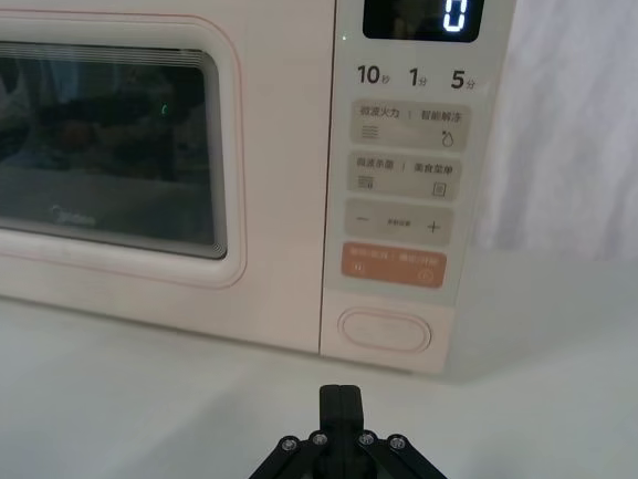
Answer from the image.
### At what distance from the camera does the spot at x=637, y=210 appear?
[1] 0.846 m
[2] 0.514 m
2

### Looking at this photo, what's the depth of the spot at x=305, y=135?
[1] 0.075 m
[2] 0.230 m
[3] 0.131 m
2

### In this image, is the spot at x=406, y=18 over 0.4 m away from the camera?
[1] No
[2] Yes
1

